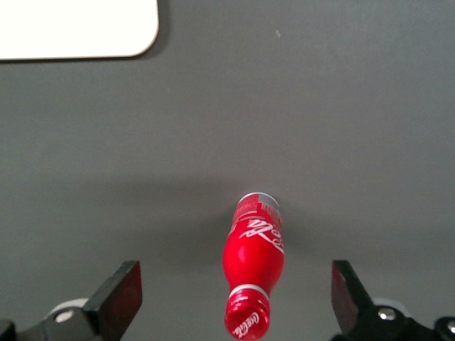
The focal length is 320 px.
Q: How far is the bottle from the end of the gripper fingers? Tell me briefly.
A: Around 9.3 centimeters, I'd say.
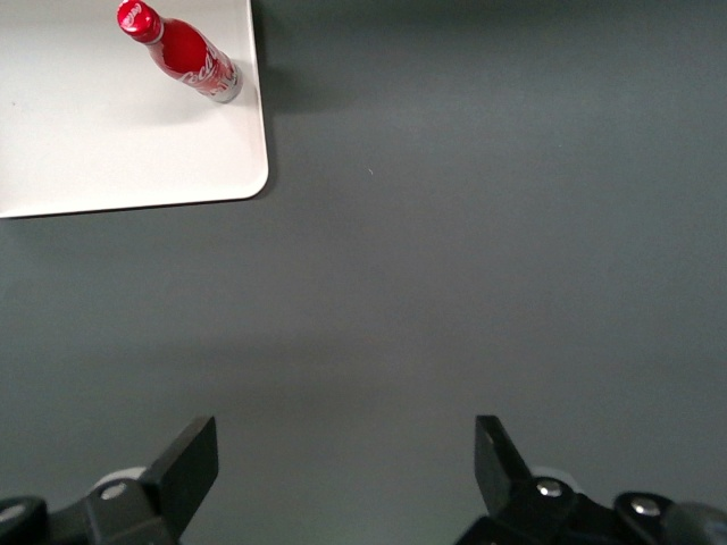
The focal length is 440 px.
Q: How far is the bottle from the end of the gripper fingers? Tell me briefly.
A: Around 38.7 centimeters, I'd say.
